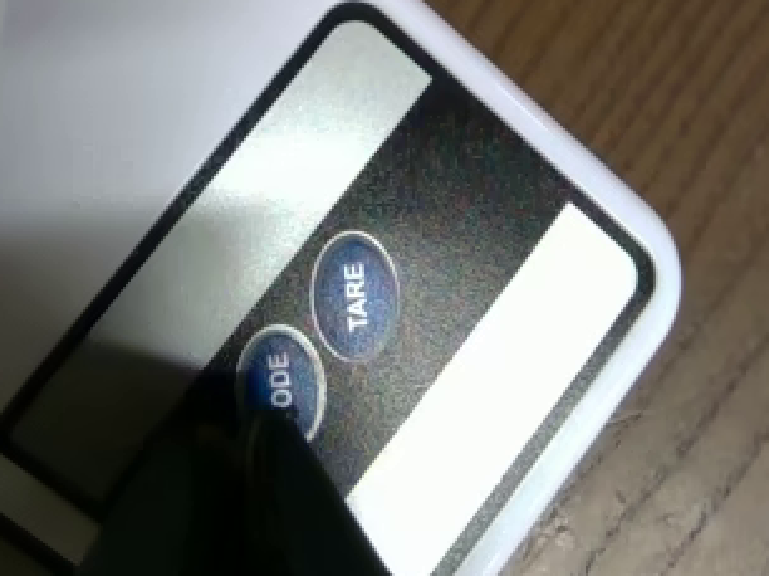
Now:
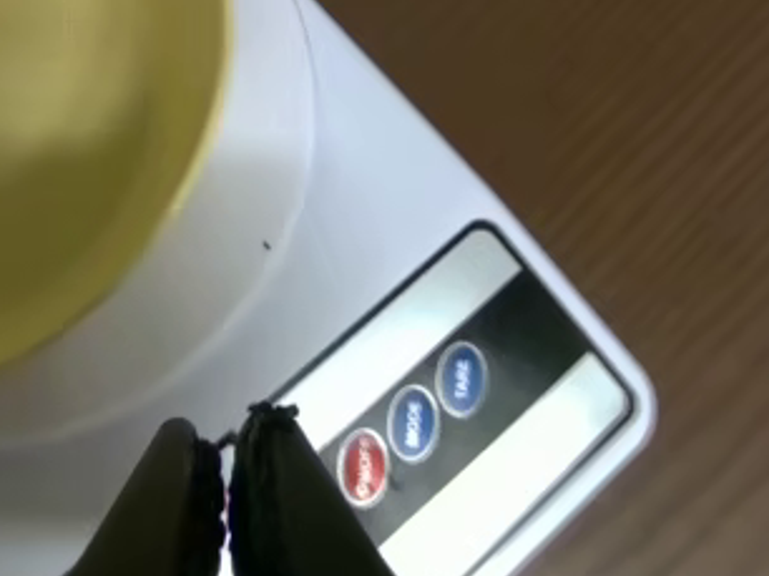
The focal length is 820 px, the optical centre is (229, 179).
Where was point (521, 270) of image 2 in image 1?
[430, 78]
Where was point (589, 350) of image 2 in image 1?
[568, 198]
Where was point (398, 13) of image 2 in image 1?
out of view
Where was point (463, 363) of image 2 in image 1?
[354, 269]
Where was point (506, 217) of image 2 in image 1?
out of view
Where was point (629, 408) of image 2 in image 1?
[646, 278]
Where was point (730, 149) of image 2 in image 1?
out of view
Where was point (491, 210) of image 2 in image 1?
out of view
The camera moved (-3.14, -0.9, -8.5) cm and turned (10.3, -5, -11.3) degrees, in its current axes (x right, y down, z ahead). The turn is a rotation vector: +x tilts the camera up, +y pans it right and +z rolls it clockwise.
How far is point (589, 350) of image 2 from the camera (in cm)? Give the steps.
In image 1: (568, 198)
Lens distortion: small
Without the rotation = (568, 198) rotated by (-10.3, 5, 11.3) degrees = (640, 430)
Parallax in y = 430 - 350 = 80 px
Pixels from centre = 430 - 179 = 251 px
Depth = (focal length · move down - pixels from centre · move ahead) / parallax = (820 · (-0.9) - 251 · (-8.5)) / 80 = (-738 - (-2133.5)) / 80 = 1395.5 / 80 = 17.4 cm
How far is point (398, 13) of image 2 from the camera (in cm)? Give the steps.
In image 1: out of view, so can't triangulate
Depth ≈ 22.2 cm
